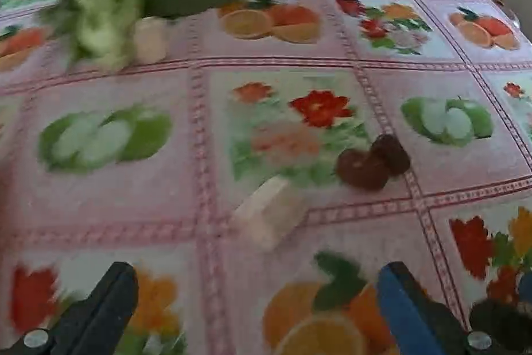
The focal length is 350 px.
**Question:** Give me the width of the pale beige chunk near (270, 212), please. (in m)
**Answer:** 0.033

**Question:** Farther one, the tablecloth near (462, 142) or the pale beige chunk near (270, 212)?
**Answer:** tablecloth

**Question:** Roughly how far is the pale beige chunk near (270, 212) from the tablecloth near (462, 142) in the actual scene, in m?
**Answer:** 0.159

